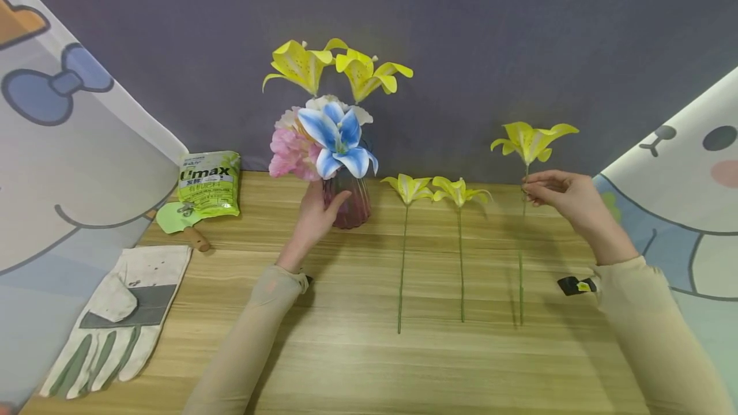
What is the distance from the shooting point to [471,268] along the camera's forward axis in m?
0.52

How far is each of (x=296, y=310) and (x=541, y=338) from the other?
1.382ft

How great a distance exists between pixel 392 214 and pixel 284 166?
0.30 meters

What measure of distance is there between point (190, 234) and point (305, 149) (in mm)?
352

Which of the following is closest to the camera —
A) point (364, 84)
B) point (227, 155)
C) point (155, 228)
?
point (364, 84)

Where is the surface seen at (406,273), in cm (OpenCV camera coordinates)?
(6.9, 14.2, 50.5)

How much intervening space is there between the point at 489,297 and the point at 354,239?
0.29 meters

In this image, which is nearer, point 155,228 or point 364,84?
point 364,84

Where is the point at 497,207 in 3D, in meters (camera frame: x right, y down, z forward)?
(0.298, 0.000, 0.615)

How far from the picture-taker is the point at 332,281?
1.590 ft

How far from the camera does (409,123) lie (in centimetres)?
124.3

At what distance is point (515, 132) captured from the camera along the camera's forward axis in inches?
17.39

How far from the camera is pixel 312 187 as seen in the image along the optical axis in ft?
1.46

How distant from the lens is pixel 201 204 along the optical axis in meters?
0.56

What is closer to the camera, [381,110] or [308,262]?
[308,262]

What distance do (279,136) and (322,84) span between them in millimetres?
168

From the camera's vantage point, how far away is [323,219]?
427mm

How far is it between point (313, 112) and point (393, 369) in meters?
0.43

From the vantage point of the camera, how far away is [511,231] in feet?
1.89

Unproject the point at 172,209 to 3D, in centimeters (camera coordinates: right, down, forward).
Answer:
(-43.3, 0.6, 56.6)

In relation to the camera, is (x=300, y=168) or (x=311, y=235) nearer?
(x=300, y=168)

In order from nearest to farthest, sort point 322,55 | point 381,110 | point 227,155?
point 322,55
point 227,155
point 381,110

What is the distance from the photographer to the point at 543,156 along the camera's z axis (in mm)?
487
